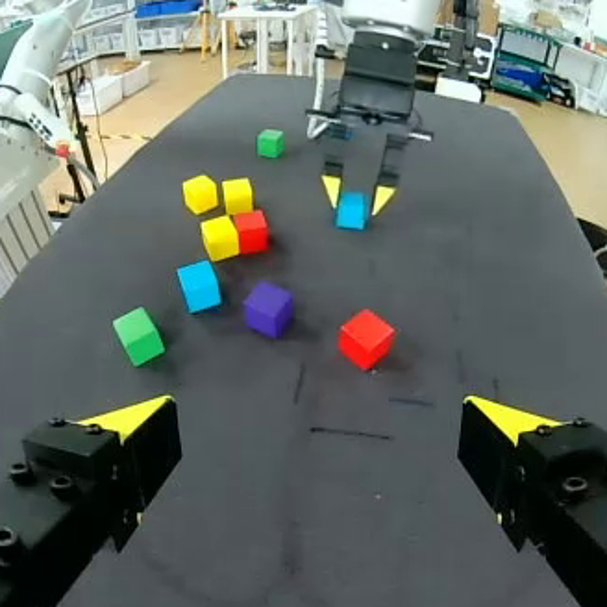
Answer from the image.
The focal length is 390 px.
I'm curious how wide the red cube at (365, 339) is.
Roughly 4.0 cm.
